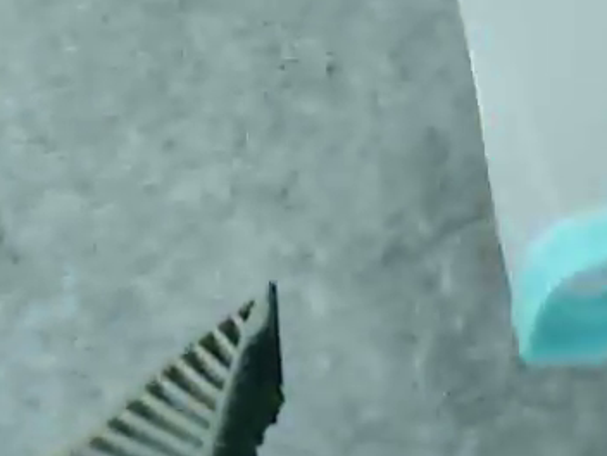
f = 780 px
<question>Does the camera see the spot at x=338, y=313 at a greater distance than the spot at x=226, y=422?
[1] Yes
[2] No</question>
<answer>1</answer>
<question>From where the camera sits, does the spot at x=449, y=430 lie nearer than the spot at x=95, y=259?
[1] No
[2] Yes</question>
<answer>2</answer>
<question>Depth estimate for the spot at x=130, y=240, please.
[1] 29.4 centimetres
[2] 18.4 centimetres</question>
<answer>1</answer>
